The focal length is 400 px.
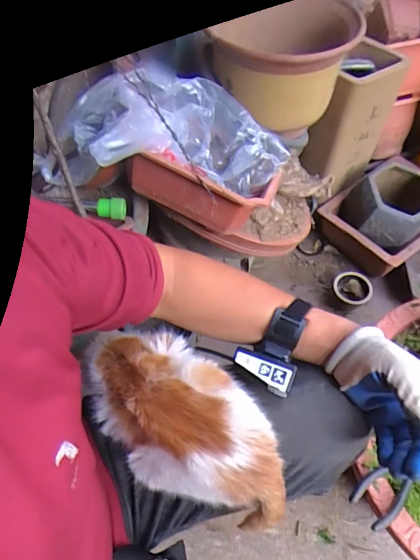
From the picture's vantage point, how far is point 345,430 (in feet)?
1.40

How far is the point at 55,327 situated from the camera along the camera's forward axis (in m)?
0.28

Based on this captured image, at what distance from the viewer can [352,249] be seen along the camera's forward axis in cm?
100.4

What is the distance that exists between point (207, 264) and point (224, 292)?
4.2 centimetres

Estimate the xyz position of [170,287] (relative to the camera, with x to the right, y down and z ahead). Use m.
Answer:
(-0.043, 0.008, 0.443)

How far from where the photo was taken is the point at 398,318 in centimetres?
65.4

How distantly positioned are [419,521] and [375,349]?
0.909 ft

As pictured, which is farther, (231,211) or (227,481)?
(231,211)

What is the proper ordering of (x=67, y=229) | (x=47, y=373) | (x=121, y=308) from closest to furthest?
1. (x=47, y=373)
2. (x=67, y=229)
3. (x=121, y=308)

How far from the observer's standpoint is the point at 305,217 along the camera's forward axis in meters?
0.88

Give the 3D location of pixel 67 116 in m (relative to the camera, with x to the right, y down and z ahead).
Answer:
(-0.259, -0.298, 0.734)

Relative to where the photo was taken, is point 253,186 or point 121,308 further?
point 253,186

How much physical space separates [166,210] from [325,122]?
1.282ft

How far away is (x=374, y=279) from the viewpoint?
1018 millimetres

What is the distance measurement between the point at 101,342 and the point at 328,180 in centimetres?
61.8

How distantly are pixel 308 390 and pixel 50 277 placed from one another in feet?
0.98

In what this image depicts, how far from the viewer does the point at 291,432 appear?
43.9 cm

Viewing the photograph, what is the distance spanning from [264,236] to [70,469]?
59.2 cm

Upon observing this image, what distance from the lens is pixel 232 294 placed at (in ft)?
1.47

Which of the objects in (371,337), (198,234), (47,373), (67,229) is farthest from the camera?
(198,234)

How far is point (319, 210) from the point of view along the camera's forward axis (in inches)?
40.04

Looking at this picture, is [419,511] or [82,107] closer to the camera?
[419,511]

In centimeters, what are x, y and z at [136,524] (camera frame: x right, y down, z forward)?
(-8.7, 29.1, 48.1)
